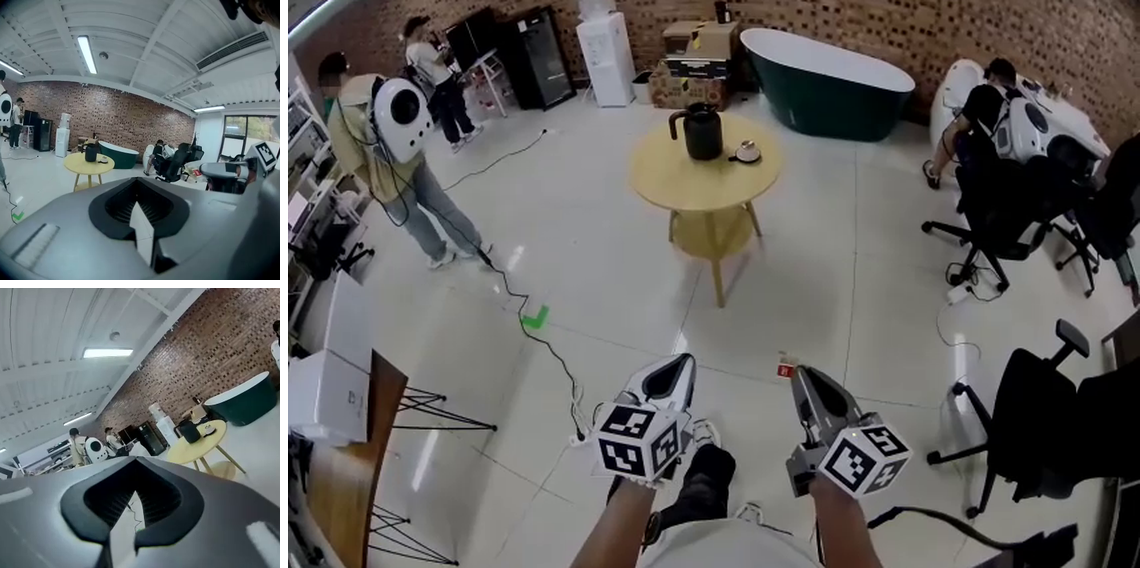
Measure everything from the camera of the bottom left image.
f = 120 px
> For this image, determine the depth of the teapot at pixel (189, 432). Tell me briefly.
Looks like 0.95 metres.
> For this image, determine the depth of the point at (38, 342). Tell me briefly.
Looks like 1.11 metres.
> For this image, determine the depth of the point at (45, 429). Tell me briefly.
Looks like 4.06 metres.
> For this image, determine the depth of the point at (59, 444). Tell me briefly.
Looks like 5.02 metres.
